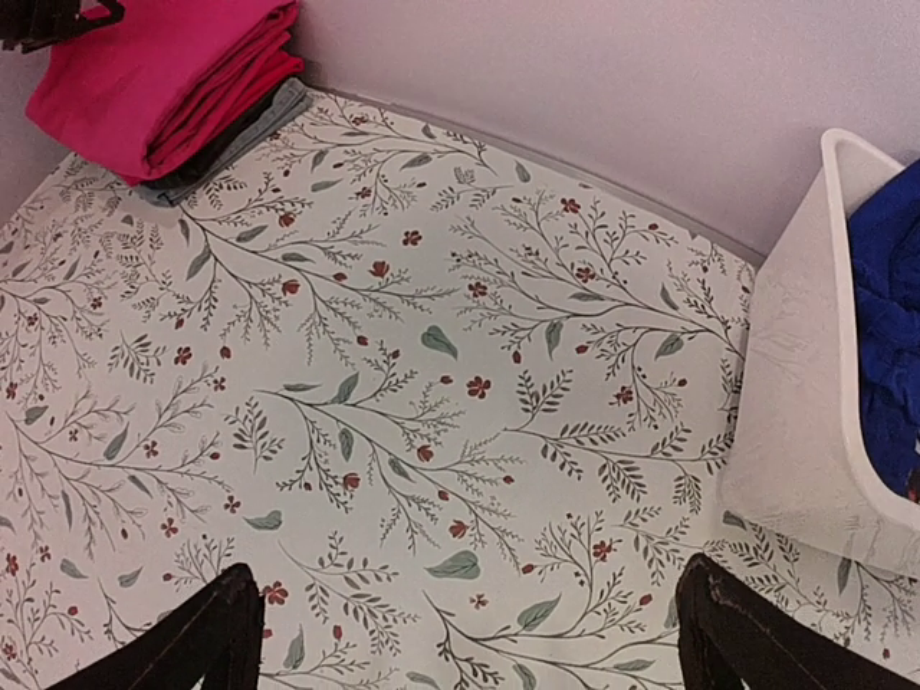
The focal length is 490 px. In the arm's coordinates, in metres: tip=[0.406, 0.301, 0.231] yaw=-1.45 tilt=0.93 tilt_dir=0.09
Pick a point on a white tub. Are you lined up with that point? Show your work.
White tub: at (805, 417)
Where the gripper would land, going straight down: (456, 585)
Error right in the picture ≈ 0.180 m
Error up in the picture ≈ 0.063 m
Picture right, in the arm's axes = (cos(yaw), sin(yaw)) = (cos(-1.45), sin(-1.45)) = (0.121, -0.993)
Picture up, in the arm's axes = (-sin(yaw), cos(yaw)) = (0.993, 0.121)
Move = error right · picture right + error up · picture up = 0.180 · (0.121, -0.993) + 0.063 · (0.993, 0.121) = (0.084, -0.171) m
New position = tip + move = (0.406, 0.301) + (0.084, -0.171) = (0.490, 0.130) m
Distance to move = √(0.084² + (-0.171)²) = 0.191 m
Lined up (within 0.02 m)? 0.191 ≥ 0.02, so no
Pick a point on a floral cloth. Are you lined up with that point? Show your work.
Floral cloth: at (431, 374)
Where the gripper would land, going straight down: (456, 585)
Error right in the picture ≈ -0.015 m
Error up in the picture ≈ 0.147 m
Picture right, in the arm's axes = (cos(yaw), sin(yaw)) = (cos(-1.45), sin(-1.45)) = (0.121, -0.993)
Picture up, in the arm's axes = (-sin(yaw), cos(yaw)) = (0.993, 0.121)
Move = error right · picture right + error up · picture up = -0.015 · (0.121, -0.993) + 0.147 · (0.993, 0.121) = (0.144, 0.033) m
New position = tip + move = (0.406, 0.301) + (0.144, 0.033) = (0.550, 0.334) m
Distance to move = √(0.144² + 0.033²) = 0.148 m
Lined up (within 0.02 m)? 0.148 ≥ 0.02, so no
